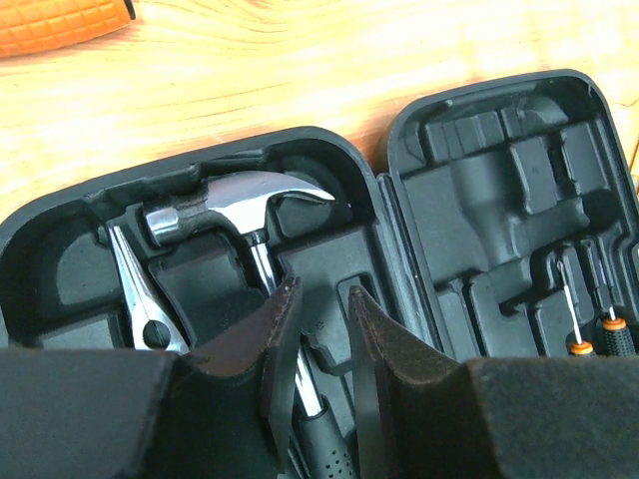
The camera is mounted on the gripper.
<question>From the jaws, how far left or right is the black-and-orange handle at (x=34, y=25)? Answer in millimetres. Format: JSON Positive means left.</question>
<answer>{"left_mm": 104}</answer>
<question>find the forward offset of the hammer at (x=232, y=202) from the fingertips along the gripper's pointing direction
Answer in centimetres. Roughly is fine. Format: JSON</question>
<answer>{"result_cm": 3}</answer>
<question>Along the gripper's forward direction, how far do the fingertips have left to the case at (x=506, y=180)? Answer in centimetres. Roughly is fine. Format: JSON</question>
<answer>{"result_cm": 8}</answer>
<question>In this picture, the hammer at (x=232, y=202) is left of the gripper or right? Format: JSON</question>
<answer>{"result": "left"}</answer>
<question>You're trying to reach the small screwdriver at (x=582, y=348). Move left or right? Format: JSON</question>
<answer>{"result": "right"}</answer>
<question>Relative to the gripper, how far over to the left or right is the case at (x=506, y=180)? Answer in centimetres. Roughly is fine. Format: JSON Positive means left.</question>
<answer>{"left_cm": -10}</answer>
